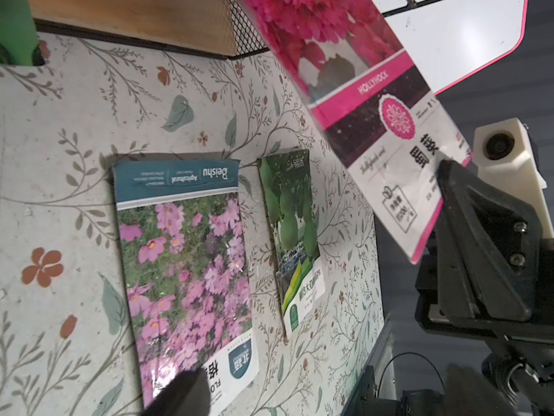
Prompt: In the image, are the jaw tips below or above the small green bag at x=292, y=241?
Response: In the image, the jaw tips are below the small green bag at x=292, y=241.

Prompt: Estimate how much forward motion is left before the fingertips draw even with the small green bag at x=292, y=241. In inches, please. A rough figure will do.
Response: The small green bag at x=292, y=241 is 10 inches ahead.

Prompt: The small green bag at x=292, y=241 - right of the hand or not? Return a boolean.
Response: False

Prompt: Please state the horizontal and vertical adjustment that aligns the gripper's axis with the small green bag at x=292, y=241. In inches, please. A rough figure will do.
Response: Move the gripper 1 inch to the left and 5 inches down.

